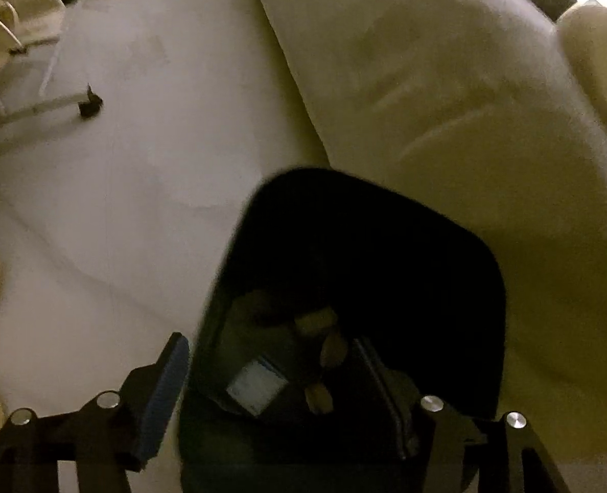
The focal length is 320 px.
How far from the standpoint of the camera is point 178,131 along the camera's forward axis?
1.633ft

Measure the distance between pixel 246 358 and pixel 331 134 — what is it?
0.33 metres

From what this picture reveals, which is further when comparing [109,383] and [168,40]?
[168,40]

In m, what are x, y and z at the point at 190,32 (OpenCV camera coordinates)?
(-0.258, -0.534, 0.605)

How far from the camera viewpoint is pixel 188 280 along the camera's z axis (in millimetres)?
423

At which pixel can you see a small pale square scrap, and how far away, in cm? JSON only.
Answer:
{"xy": [257, 385], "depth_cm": 37.9}

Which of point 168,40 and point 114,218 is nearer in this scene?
point 114,218

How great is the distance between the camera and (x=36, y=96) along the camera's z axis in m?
0.39

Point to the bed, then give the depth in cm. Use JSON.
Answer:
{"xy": [448, 89], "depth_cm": 22.9}

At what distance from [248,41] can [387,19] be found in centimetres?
48.6

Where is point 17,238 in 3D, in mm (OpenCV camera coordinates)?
(-453, -18, 345)

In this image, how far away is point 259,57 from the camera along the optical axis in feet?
2.04

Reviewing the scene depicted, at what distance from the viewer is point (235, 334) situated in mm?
396

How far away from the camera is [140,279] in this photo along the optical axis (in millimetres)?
401

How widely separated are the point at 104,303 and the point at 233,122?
381 mm

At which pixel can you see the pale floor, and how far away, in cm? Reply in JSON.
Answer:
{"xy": [126, 150], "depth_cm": 45.5}

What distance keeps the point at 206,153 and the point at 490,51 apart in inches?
17.58

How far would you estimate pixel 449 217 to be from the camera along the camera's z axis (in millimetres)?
251

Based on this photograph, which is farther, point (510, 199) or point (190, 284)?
point (190, 284)

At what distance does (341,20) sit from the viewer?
35.0 centimetres
